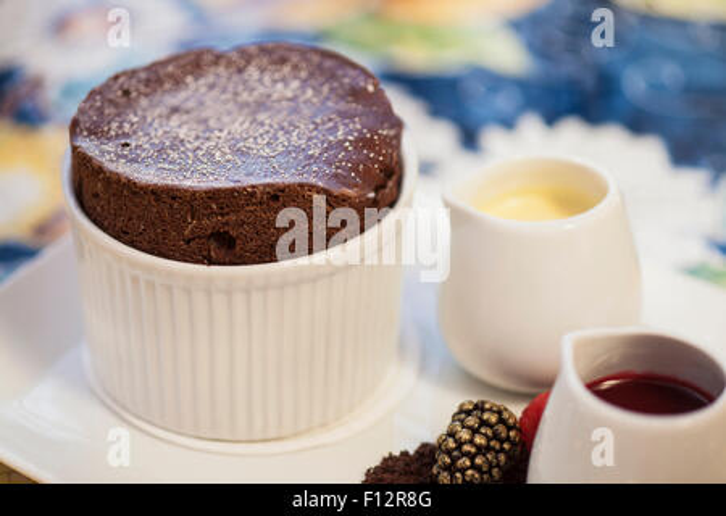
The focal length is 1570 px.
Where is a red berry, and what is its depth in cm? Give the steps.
Pixel: (533, 418)
Endpoints: (525, 442), (542, 392)
Size in pixels = sqrt((542 - 525)^2 + (442 - 392)^2) = 53 px
Physical size ≈ 1.4 cm
Distance from the camera = focal length * physical size / size in pixels = 1570 * 1.4 / 53 = 41.5 cm
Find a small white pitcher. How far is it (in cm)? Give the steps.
Pixel: (534, 274)
Endpoints: (476, 374), (594, 168)
Size in pixels = sqrt((594 - 476)^2 + (374 - 168)^2) = 237 px
Physical size ≈ 6.5 cm
Distance from the camera = focal length * physical size / size in pixels = 1570 * 6.5 / 237 = 43.1 cm
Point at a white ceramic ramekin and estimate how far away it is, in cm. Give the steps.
Pixel: (241, 332)
Endpoints: (86, 332), (396, 329)
Size in pixels = sqrt((396 - 86)^2 + (332 - 329)^2) = 310 px
Physical size ≈ 8.2 cm
Distance from the camera = focal length * physical size / size in pixels = 1570 * 8.2 / 310 = 41.5 cm
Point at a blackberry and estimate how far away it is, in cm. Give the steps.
Pixel: (478, 445)
Endpoints: (436, 481), (513, 415)
Size in pixels = sqrt((513 - 436)^2 + (481 - 415)^2) = 101 px
Physical size ≈ 2.6 cm
Distance from the camera = focal length * physical size / size in pixels = 1570 * 2.6 / 101 = 40.4 cm
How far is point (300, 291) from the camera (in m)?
0.404
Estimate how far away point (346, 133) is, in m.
0.415
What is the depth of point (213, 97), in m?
0.431
